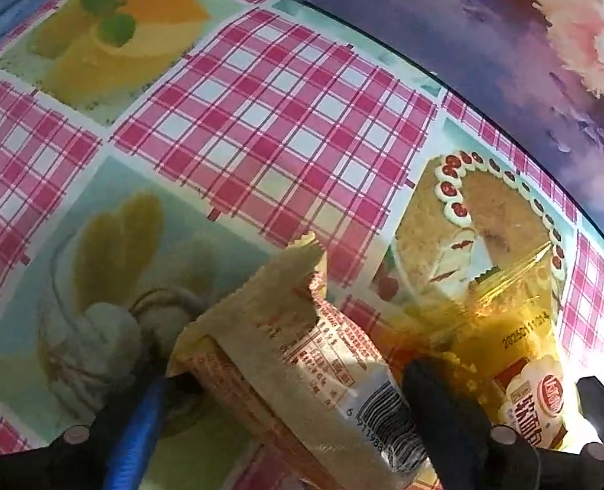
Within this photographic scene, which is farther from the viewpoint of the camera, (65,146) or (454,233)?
(454,233)

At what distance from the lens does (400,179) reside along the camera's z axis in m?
0.16

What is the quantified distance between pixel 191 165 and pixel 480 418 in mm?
137

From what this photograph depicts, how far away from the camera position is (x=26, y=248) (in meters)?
0.12

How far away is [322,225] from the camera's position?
0.15 meters

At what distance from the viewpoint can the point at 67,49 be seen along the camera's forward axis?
0.15 m

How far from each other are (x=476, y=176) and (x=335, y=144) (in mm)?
79

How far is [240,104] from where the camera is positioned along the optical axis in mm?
157

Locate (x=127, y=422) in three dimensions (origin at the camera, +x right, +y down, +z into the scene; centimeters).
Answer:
(-4.1, 4.2, 7.1)

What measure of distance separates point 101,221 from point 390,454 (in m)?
0.13

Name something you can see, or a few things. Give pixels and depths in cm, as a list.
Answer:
- counter [276, 110]: 16.0 cm

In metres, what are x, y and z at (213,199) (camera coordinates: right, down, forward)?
(-0.035, -0.019, 0.141)

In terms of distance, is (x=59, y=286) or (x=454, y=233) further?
(x=454, y=233)

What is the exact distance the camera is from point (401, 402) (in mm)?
96

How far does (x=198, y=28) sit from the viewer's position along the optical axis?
167mm

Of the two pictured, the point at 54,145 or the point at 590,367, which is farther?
the point at 590,367

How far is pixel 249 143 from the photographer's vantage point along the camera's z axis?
0.15 metres

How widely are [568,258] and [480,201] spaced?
7.7 centimetres
